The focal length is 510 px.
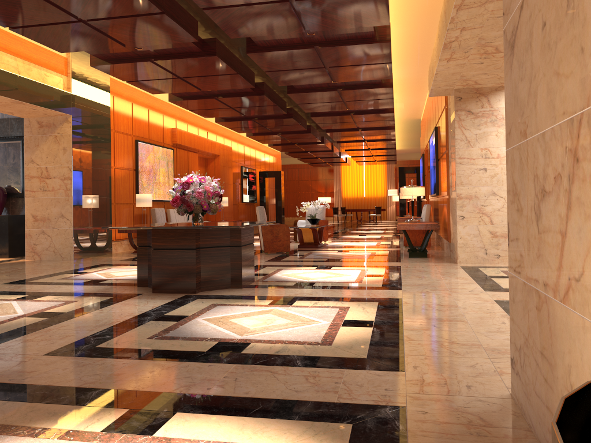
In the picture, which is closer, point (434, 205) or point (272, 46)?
point (272, 46)

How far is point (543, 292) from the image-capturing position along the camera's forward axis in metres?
1.91

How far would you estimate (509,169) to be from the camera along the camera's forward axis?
8.01 ft

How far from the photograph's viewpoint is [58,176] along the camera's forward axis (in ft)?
31.8

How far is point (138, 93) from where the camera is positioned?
1231 cm

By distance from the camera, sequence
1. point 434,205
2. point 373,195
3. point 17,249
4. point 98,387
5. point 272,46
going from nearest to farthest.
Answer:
point 98,387
point 272,46
point 17,249
point 434,205
point 373,195

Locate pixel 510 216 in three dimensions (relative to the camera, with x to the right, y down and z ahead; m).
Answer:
(1.03, 0.07, 2.45)

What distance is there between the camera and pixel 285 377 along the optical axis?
9.18 feet

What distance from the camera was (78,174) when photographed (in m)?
9.83

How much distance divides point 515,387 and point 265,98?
365 inches

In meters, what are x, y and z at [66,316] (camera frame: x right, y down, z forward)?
(-2.02, 1.02, 4.52)

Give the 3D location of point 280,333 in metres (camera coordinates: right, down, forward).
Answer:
(-0.11, 0.98, 3.77)

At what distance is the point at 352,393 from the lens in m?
2.54

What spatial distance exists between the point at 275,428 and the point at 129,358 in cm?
142

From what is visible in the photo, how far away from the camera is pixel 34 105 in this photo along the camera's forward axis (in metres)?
8.69

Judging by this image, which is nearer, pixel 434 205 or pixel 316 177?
pixel 434 205

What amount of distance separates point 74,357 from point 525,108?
2947 mm

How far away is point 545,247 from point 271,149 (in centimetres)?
2356

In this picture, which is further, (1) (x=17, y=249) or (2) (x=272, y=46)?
(1) (x=17, y=249)

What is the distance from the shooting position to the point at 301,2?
231 inches

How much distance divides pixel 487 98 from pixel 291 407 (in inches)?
266

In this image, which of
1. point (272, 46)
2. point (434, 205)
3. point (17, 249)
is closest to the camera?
point (272, 46)

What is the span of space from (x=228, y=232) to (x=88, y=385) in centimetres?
327
